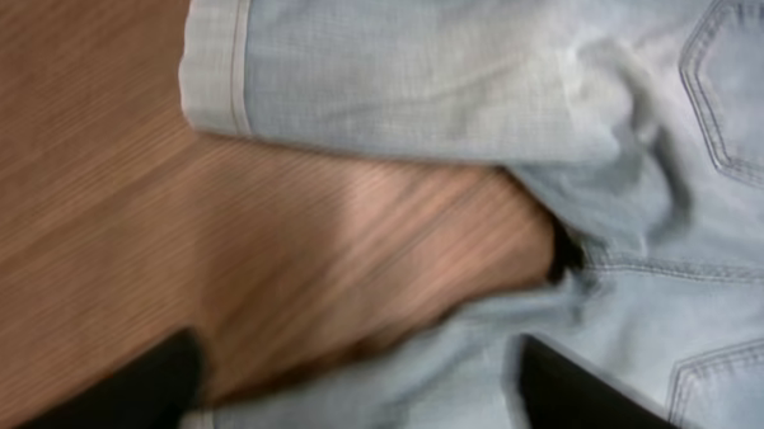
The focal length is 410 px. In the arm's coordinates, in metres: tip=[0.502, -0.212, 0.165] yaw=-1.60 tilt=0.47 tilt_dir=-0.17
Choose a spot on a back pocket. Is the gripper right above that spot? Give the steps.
Back pocket: pixel (722, 53)
Going straight down, the gripper lands at: (337, 257)
Error right in the picture ≈ 0.264 m
Error up in the picture ≈ 0.140 m
Picture right, in the arm's axes = (cos(yaw), sin(yaw)) = (cos(-1.60), sin(-1.60)) = (-0.029, -1.000)
Picture up, in the arm's axes = (-sin(yaw), cos(yaw)) = (1.000, -0.029)
Move = error right × picture right + error up × picture up = 0.264 × (-0.029, -1.000) + 0.140 × (1.000, -0.029) = (0.132, -0.268) m
New position = tip + move = (0.502, -0.212) + (0.132, -0.268) = (0.634, -0.480) m
Length of the move = √(0.132² + (-0.268)²) = 0.299 m
Lined up (within 0.02 m)? 0.299 ≥ 0.02, so no
